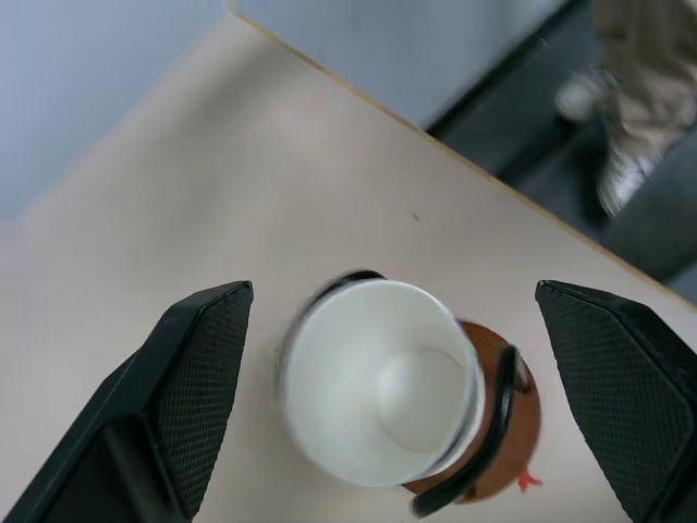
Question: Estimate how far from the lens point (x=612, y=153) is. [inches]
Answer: 34.8 inches

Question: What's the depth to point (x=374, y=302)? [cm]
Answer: 19.9 centimetres

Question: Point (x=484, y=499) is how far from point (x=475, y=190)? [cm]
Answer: 19.7 centimetres

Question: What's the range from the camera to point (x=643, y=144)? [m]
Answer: 0.841 metres

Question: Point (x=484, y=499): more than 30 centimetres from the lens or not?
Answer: no

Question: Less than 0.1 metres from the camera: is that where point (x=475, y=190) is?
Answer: no

